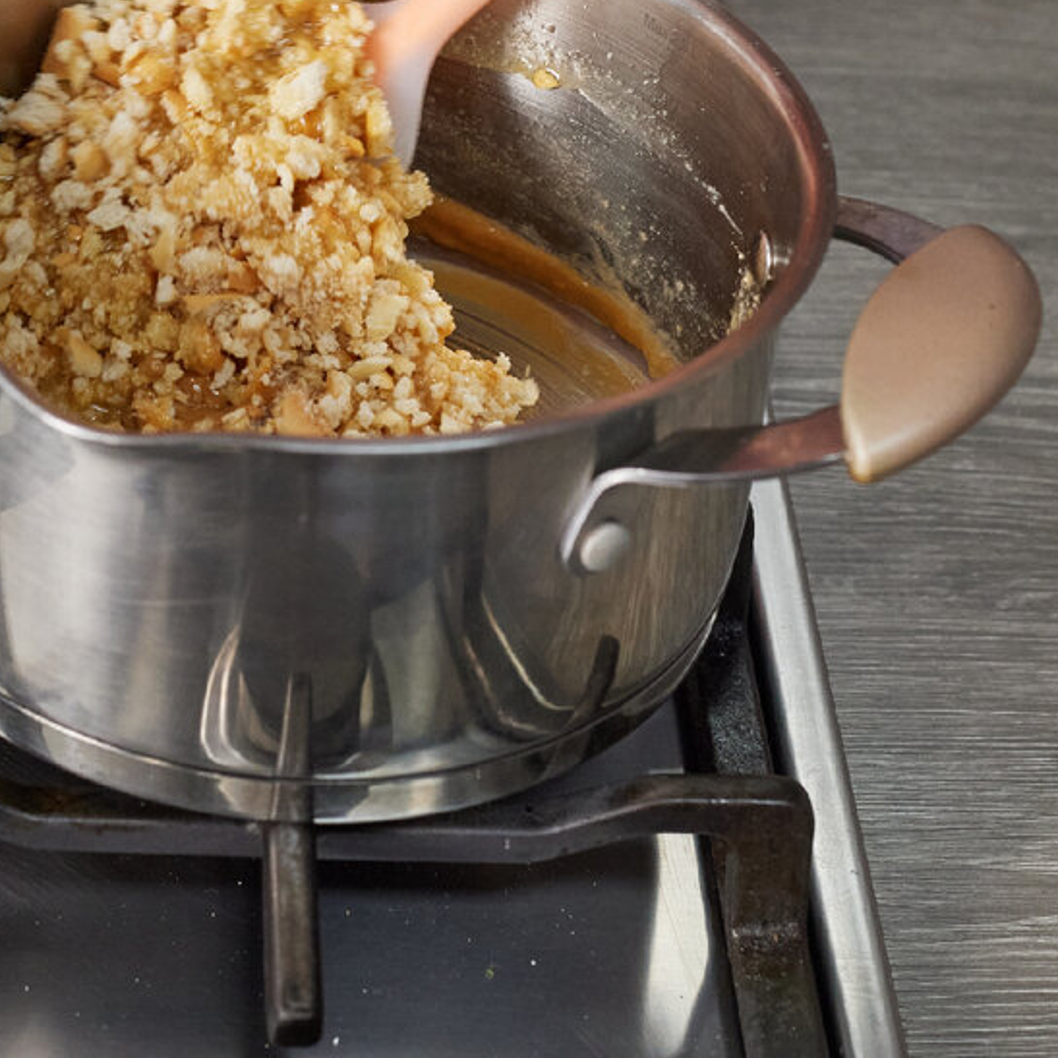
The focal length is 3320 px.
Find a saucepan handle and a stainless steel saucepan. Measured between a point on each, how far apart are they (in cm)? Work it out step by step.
Saucepan handle: pixel (884, 374), depth ≈ 62.0 cm
Stainless steel saucepan: pixel (374, 534), depth ≈ 61.2 cm
Gap across the image ≈ 10.0 cm
Depth gap = 62.0 − 61.2 = 0.8 cm
Distance = √(gap across the image² + depth gap²) = √(10.0² + 0.8²) = 10.0 cm
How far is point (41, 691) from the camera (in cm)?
65.6
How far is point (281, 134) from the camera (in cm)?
75.3
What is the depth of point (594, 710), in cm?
67.2
